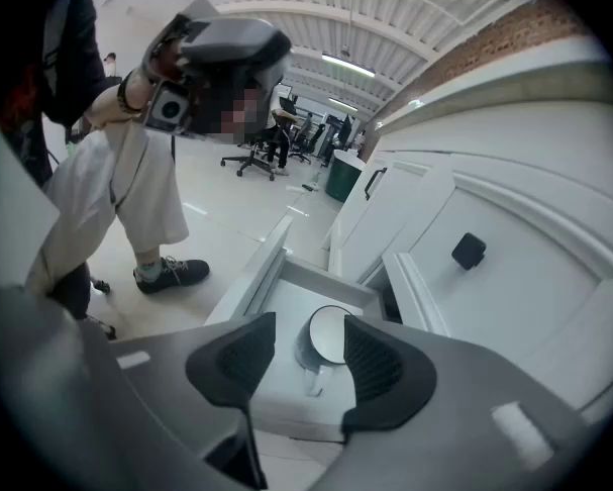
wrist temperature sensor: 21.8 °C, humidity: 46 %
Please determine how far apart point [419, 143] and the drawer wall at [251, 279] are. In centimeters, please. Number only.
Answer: 43.2
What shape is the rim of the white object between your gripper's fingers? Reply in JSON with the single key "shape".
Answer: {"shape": "round"}
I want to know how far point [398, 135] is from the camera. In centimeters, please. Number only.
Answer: 41.2
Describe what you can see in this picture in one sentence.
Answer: A gripper with two black fingers is over an open white drawer holding a white mug, while a person in light pants holds another device nearby and people sit on office chairs in the background.
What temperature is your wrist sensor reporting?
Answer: My wrist sensor is reporting 21.8 °C.
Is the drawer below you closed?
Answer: No, the drawer is open.
